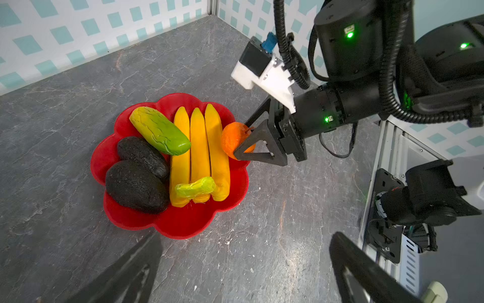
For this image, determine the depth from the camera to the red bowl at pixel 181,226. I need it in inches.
Roughly 9.7 in.
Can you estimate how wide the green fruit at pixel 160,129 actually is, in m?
0.046 m or so.
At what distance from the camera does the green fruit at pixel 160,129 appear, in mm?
I'd say 272 mm.
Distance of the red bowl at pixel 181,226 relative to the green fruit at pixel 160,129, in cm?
Approximately 14.3 cm.
